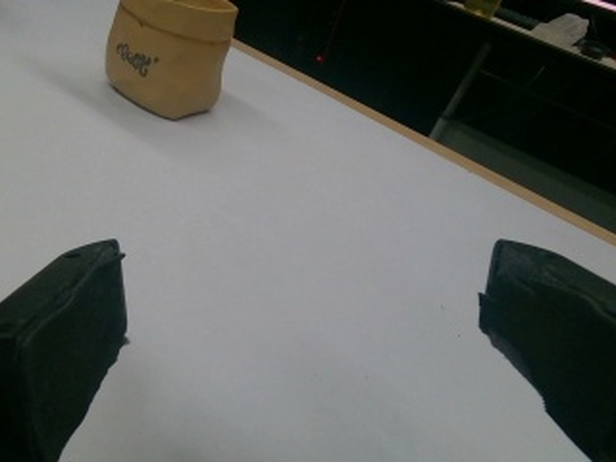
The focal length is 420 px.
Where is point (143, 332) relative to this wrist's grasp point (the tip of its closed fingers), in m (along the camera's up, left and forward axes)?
(-0.032, 0.060, 0.040)

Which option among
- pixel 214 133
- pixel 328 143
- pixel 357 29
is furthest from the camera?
pixel 357 29

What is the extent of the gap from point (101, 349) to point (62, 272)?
0.017 m

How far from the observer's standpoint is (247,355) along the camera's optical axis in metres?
0.162

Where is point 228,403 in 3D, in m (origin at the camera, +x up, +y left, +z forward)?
(-0.060, 0.028, 0.144)

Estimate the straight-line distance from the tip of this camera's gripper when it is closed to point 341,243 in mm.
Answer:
132

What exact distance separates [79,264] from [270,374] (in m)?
0.099

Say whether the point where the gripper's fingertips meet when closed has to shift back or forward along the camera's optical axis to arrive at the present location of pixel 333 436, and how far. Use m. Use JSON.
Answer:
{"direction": "forward", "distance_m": 0.036}

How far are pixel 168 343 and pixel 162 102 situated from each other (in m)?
0.188

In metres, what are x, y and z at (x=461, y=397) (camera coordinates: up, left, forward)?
(-0.071, -0.064, 0.184)

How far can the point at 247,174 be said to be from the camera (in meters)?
0.268

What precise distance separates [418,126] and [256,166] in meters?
1.515

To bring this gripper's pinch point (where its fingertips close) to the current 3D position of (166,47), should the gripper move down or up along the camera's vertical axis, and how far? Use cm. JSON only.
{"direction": "up", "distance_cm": 12.4}

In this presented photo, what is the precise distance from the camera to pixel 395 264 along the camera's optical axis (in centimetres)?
24.4

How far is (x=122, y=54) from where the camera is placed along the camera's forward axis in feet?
0.898

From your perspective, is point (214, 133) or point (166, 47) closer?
point (166, 47)

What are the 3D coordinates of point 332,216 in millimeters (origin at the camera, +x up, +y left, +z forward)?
(9, -14, 262)

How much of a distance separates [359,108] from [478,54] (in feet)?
3.863

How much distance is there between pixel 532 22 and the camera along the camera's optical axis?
1273mm

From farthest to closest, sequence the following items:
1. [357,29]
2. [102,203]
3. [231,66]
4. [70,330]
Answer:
[357,29] → [231,66] → [102,203] → [70,330]

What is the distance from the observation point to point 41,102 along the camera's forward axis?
25.1cm

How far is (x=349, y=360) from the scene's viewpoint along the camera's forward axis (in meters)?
0.177

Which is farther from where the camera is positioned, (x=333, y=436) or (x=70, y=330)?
(x=333, y=436)

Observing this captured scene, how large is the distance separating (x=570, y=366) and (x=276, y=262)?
148mm

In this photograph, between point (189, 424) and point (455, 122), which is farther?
point (455, 122)

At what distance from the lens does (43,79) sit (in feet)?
0.901

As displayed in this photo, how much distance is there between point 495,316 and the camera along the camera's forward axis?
3.76 inches
